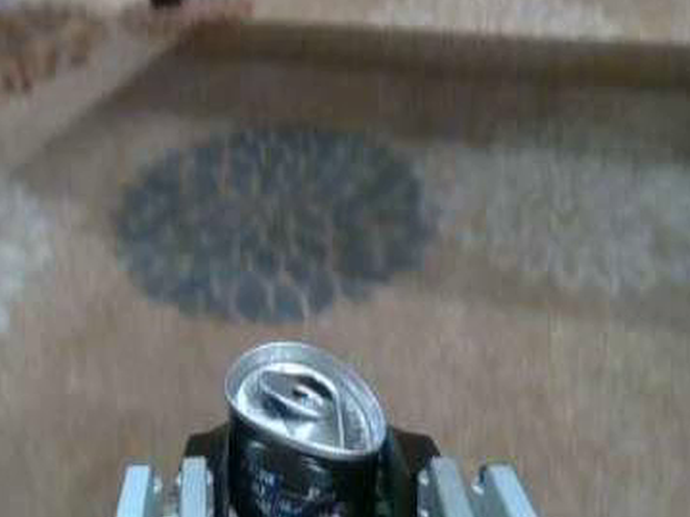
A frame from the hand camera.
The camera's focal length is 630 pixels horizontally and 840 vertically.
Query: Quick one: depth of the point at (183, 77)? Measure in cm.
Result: 101.4 centimeters
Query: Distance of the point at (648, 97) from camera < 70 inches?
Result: yes
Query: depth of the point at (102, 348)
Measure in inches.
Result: 20.7 inches
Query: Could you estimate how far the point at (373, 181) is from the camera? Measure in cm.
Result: 74.8 centimeters
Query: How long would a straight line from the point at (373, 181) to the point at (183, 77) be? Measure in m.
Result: 0.431 meters
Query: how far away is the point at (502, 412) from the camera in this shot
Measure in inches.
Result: 18.9 inches
